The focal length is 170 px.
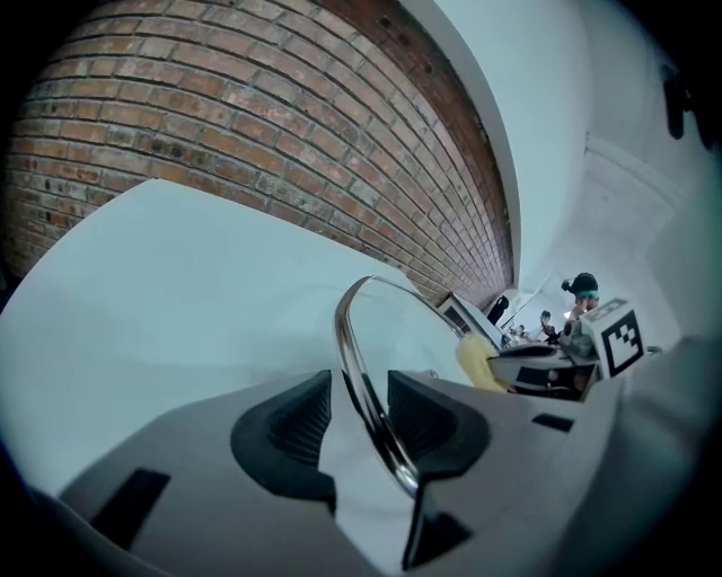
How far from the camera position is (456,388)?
6.4 cm

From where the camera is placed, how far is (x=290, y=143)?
1.136ft

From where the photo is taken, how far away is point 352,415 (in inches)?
5.59

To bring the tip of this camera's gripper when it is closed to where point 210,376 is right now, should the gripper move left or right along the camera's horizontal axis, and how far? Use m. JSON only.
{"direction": "left", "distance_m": 0.119}

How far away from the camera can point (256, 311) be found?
0.539ft

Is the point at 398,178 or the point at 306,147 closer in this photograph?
the point at 306,147

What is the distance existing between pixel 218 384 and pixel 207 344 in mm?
36

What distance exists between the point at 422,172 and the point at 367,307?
1.893 ft

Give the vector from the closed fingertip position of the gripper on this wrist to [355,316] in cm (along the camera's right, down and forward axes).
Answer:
(-1.5, -1.1, 15.4)

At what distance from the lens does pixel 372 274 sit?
18.52 inches

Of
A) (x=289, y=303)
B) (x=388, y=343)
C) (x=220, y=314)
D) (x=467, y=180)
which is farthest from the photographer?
(x=467, y=180)

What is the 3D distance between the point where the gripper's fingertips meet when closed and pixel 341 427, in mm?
75

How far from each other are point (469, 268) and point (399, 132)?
46.28 inches

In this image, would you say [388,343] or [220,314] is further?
[388,343]

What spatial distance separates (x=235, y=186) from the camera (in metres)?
0.358

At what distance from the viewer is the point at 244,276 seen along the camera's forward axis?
186 millimetres

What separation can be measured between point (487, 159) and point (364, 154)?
2.132 ft

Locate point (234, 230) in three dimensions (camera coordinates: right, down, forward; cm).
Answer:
(-20.9, -9.7, 23.7)

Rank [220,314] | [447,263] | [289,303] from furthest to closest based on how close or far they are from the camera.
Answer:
[447,263] → [289,303] → [220,314]

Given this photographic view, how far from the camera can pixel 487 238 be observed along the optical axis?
1.052 meters

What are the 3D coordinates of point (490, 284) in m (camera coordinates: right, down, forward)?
(1.593, -0.052, 1.796)

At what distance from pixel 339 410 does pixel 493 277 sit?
7.291 ft

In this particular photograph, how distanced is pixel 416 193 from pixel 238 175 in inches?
23.81

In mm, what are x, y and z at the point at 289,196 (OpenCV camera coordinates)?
(-206, -270, 442)

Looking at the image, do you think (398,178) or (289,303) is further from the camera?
(398,178)

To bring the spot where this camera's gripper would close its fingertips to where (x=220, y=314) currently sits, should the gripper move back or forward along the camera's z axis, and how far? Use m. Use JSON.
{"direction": "forward", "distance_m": 0.024}

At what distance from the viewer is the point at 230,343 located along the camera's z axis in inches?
4.85
